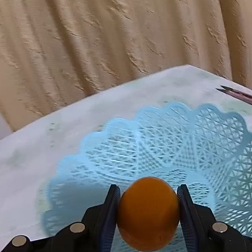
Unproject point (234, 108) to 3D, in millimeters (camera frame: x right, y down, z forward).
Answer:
(174, -32, 287)

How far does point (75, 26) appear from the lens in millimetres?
526

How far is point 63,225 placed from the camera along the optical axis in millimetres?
157

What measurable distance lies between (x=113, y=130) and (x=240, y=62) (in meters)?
0.756

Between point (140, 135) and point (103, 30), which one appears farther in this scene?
point (103, 30)

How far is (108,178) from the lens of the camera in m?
0.230

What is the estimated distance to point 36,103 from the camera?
676 millimetres

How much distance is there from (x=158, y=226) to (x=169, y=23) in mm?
748

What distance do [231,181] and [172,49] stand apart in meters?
0.676

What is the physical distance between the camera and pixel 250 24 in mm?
632

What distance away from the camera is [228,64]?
0.723 m

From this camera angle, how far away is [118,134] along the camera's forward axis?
0.252 metres

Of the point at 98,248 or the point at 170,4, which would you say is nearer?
the point at 98,248

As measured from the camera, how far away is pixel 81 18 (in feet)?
2.023

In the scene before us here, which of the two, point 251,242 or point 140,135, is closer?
point 251,242

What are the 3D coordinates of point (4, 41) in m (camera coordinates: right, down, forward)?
(-0.426, -0.299, 0.549)

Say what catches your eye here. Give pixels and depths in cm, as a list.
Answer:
- orange (148,213): 9.3 cm
- blue lattice basket (229,155): 18.0 cm

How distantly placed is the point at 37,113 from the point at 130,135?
564mm
